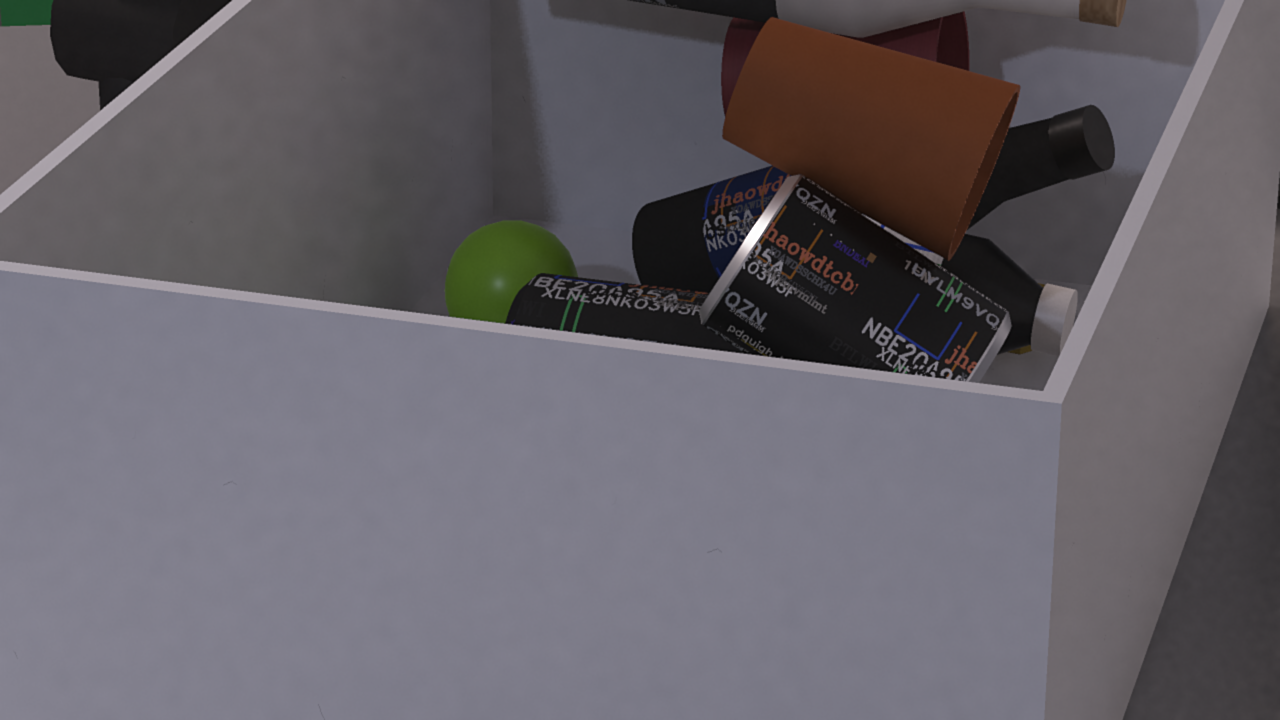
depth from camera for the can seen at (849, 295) 1.50 meters
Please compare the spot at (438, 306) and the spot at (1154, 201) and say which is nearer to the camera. The spot at (1154, 201)
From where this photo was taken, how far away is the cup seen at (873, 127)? 1.52 meters
